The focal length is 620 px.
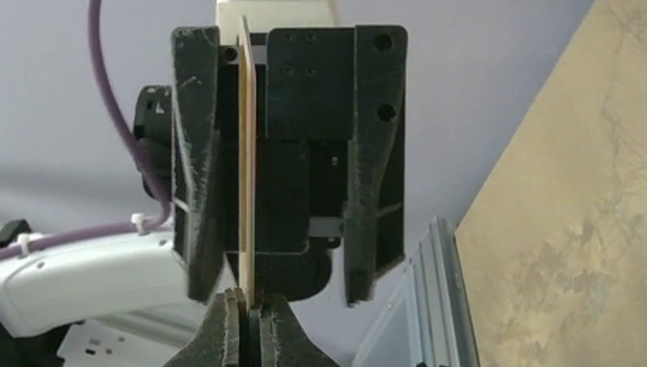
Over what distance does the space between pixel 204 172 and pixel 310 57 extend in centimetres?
7.4

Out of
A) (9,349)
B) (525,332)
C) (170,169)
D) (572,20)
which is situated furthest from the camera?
(572,20)

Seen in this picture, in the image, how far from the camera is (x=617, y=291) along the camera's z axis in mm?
415

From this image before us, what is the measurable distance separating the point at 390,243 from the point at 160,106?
164 millimetres

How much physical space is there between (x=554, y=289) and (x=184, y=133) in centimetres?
34.8

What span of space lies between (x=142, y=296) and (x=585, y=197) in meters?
0.332

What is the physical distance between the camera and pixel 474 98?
638mm

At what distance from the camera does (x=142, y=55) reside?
64.2cm

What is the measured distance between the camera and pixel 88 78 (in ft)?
2.241

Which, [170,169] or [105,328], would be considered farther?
[105,328]

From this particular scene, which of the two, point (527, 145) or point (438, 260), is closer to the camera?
point (527, 145)

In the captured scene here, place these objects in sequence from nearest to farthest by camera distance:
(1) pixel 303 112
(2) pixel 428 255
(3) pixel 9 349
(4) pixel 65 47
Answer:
(1) pixel 303 112 < (3) pixel 9 349 < (4) pixel 65 47 < (2) pixel 428 255

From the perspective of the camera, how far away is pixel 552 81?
583 mm

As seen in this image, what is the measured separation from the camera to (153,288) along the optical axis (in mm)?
410

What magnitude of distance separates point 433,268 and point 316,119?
0.496 m

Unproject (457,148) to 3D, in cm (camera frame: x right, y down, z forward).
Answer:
(14.3, -3.9, 68.0)

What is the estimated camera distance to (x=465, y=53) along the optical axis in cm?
60.9

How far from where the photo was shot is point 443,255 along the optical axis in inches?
27.94

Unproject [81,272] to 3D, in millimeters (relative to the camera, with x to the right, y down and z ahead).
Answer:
(-164, 60, 404)

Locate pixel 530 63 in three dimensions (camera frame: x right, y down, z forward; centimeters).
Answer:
(19.7, -11.7, 60.9)

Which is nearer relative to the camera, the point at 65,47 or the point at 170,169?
the point at 170,169

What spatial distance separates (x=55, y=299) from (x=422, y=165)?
42.3 cm

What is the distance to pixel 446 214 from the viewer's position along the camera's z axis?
742mm
